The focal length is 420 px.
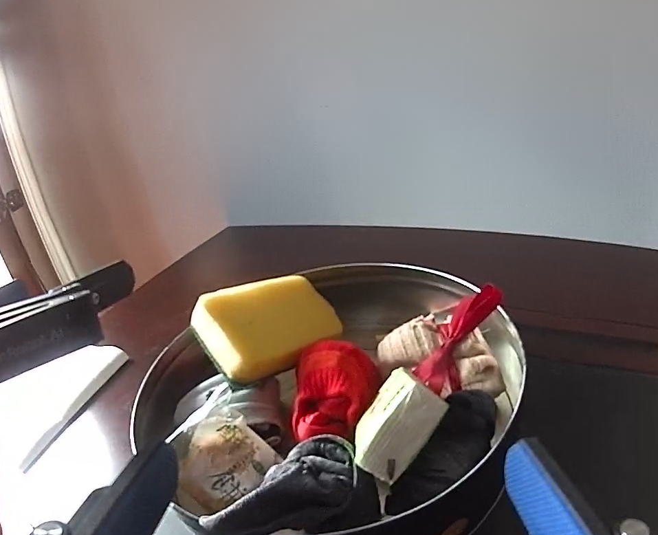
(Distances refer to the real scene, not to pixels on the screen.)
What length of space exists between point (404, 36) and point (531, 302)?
41.3cm

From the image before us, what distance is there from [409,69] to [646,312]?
445 millimetres

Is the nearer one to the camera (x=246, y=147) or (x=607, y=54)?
(x=607, y=54)

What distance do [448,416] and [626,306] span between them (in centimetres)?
25.4

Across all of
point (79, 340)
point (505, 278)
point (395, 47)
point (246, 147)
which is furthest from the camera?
point (246, 147)

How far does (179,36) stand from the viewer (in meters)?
0.690

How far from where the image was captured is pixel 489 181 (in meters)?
0.577

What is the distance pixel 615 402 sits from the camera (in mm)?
231

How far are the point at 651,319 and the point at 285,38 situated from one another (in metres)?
0.631

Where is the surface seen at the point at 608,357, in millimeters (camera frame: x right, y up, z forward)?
(219, -63, 272)

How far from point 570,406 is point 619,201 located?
405 millimetres

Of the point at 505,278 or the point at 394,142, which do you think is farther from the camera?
the point at 394,142

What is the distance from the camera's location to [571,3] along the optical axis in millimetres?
407

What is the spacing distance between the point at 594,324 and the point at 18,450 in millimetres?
580

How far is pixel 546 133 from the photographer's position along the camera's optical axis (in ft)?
1.670

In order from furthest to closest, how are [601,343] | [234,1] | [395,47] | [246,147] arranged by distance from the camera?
[246,147]
[234,1]
[395,47]
[601,343]

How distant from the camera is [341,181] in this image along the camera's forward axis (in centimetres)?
69.0

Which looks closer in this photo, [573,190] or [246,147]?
[573,190]

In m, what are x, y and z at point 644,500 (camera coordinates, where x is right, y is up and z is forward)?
(0.179, -0.124, 0.159)

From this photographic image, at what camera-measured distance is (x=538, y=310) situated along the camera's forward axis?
1.140 feet

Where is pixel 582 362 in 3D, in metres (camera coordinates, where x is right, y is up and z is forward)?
(0.195, -0.067, 0.275)

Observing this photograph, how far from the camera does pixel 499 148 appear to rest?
55.0cm

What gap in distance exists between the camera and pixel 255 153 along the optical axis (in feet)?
2.445
